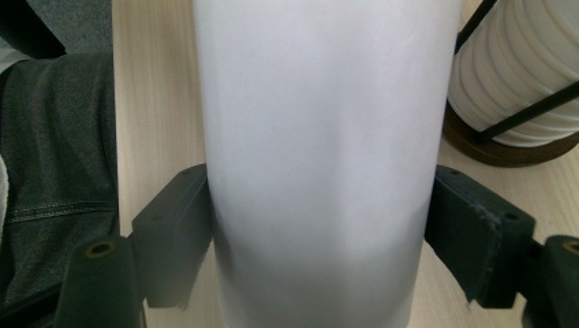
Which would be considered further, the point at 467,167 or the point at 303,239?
the point at 467,167

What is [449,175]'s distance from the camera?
0.276 ft

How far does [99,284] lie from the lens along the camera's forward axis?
51 mm

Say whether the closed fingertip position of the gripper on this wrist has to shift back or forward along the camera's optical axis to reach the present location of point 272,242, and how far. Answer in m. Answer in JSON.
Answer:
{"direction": "back", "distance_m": 0.043}

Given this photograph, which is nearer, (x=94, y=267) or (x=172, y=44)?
(x=94, y=267)

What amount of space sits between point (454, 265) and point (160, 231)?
73 millimetres

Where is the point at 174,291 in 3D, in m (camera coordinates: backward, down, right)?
(-0.067, 0.029, -0.026)

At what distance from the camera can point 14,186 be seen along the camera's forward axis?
0.257 meters

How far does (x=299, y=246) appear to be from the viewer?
0.223ft

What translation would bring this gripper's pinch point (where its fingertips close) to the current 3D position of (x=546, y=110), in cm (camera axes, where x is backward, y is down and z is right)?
(-2.9, -3.2, 11.5)

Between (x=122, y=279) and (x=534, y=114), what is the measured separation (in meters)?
0.185

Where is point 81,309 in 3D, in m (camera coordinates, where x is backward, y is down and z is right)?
(-0.046, 0.023, -0.032)

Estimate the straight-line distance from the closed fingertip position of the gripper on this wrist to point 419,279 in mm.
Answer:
126

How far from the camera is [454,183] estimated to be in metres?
0.079

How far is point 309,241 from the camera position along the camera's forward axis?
0.220 feet

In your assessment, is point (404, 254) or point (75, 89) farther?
point (75, 89)

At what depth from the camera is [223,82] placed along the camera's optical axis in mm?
62

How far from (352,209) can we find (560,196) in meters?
0.214

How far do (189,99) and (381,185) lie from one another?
0.190 m

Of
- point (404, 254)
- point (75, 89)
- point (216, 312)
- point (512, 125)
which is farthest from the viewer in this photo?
point (75, 89)

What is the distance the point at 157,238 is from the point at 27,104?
12.12 inches

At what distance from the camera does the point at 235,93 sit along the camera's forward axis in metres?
0.061

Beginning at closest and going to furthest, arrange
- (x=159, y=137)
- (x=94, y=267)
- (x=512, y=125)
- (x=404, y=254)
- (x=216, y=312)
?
(x=94, y=267) < (x=404, y=254) < (x=512, y=125) < (x=216, y=312) < (x=159, y=137)

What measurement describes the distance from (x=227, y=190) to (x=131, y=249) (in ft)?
0.078

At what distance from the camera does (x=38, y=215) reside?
0.845ft

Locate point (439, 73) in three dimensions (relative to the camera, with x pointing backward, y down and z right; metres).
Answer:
(-0.062, -0.019, 0.031)

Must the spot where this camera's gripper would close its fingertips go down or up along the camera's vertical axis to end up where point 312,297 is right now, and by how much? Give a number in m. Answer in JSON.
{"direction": "down", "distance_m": 0.026}
